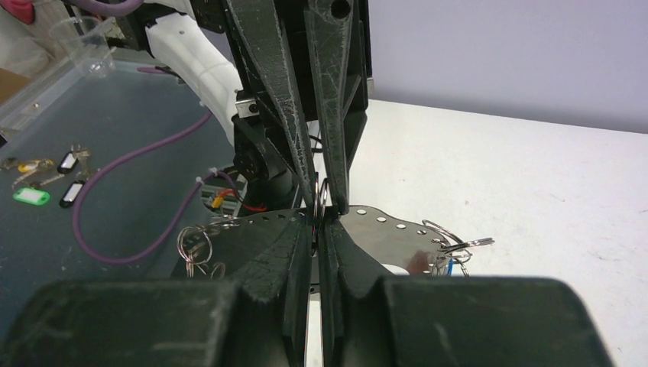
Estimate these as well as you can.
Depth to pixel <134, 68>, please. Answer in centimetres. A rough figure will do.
approximately 69 cm
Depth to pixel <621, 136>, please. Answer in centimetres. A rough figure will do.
approximately 61 cm
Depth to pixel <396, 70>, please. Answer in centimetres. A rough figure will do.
approximately 62 cm
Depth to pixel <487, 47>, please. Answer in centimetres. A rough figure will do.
approximately 56 cm
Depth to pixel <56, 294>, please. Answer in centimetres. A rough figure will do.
approximately 3 cm
